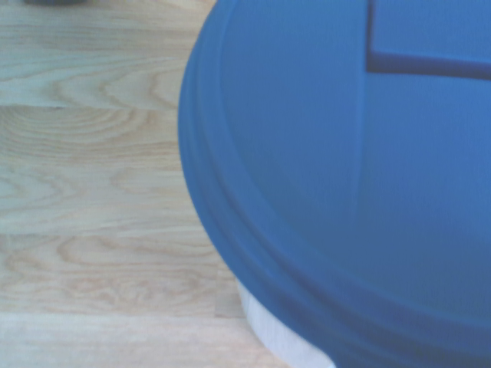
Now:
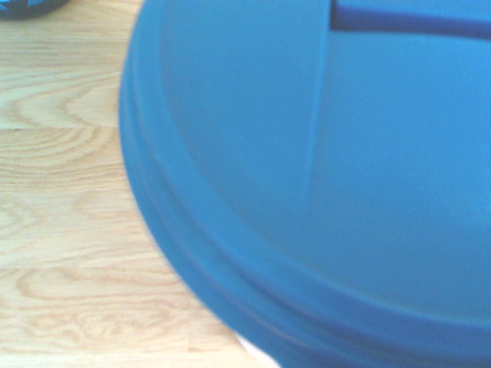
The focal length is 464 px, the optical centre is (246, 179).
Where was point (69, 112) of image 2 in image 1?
[107, 94]
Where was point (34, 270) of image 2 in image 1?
[74, 237]
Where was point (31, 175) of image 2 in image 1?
[71, 150]
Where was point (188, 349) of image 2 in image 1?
[214, 316]
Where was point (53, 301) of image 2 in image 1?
[91, 267]
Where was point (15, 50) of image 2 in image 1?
[57, 34]
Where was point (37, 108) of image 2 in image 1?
[78, 89]
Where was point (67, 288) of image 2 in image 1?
[104, 255]
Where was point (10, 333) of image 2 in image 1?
[50, 294]
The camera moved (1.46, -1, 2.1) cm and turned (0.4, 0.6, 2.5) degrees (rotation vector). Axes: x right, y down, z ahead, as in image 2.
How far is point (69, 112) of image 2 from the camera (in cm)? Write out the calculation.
Same point in image 1: (107, 94)
Lens distortion: small
Without the rotation = (107, 94) rotated by (-0.4, -0.6, -2.5) degrees = (98, 103)
Parallax in x = 98 - 69 = 29 px
Pixels from centre = 98 - 246 = -148 px
Depth = (focal length · move right - pixels from centre · move ahead) / parallax = (464 · 1.46 - (-148) · 2.1) / 29 = (677.44 - (-310.8)) / 29 = 988.24 / 29 = 34.1 cm
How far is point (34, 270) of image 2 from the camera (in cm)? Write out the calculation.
Same point in image 1: (74, 237)
Lens distortion: small
Without the rotation = (74, 237) rotated by (-0.4, -0.6, -2.5) degrees = (71, 248)
Parallax in x = 71 - 34 = 37 px
Pixels from centre = 71 - 246 = -175 px
Depth = (focal length · move right - pixels from centre · move ahead) / parallax = (464 · 1.46 - (-175) · 2.1) / 37 = (677.44 - (-367.5)) / 37 = 1044.94 / 37 = 28.2 cm
